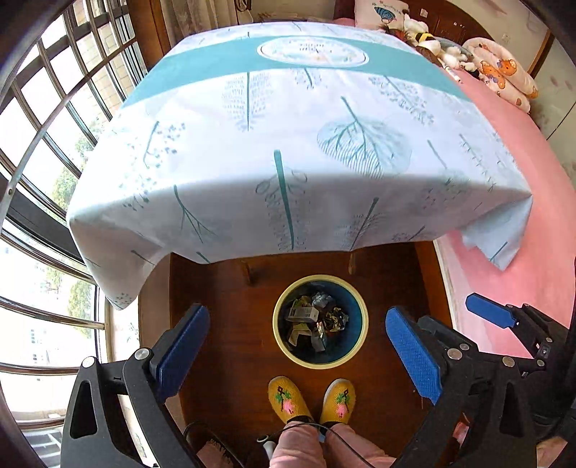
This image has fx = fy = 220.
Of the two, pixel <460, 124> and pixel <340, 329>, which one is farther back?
Ranking pixel <460, 124> and pixel <340, 329> by depth, the farther comes out as pixel <340, 329>.
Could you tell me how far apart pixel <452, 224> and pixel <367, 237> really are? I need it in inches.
The estimated distance from pixel <367, 237> to pixel <452, 224> is 5.5 inches.
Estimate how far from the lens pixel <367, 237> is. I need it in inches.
The distance between the lens and pixel <367, 237> is 11.3 inches.
